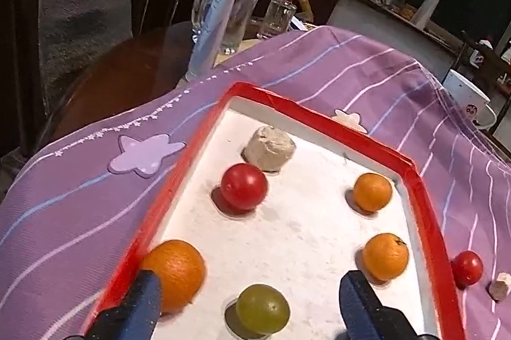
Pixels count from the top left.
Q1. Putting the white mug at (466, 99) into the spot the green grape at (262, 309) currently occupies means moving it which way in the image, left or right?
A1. left

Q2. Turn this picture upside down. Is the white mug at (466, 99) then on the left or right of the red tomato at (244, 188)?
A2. left

